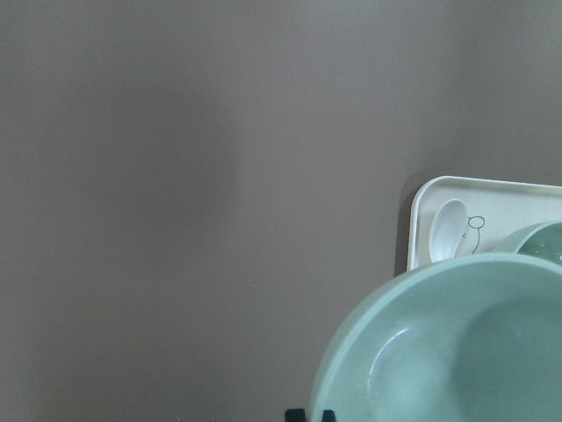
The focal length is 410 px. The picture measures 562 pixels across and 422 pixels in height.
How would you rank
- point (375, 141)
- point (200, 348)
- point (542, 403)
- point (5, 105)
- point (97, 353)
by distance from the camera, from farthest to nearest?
point (375, 141), point (200, 348), point (97, 353), point (5, 105), point (542, 403)

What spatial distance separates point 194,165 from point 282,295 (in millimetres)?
132

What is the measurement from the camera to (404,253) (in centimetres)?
38.3

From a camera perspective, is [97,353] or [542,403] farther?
[97,353]

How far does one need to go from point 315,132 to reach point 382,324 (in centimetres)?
19.6

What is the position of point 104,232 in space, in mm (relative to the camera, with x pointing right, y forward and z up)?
(-134, 309, -14)

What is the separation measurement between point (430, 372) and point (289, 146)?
0.21m

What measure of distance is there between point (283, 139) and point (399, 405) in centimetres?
21.9

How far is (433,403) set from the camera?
21.2 cm

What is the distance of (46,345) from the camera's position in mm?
300

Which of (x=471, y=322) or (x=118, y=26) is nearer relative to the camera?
(x=471, y=322)

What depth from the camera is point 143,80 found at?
31.3 centimetres

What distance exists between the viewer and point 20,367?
295 millimetres

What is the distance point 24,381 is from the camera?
29.7 cm

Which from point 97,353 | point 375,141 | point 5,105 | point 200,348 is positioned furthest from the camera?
point 375,141

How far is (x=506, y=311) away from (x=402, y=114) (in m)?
0.22

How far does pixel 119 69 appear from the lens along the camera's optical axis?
0.31m

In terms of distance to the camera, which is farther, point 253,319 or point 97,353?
point 253,319

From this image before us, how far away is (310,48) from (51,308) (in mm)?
290

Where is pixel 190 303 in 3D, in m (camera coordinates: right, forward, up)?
(-0.074, 0.329, -0.073)

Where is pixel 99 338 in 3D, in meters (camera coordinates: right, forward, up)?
(-0.138, 0.310, -0.095)

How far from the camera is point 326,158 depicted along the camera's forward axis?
0.36 meters

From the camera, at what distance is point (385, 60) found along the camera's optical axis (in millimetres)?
370
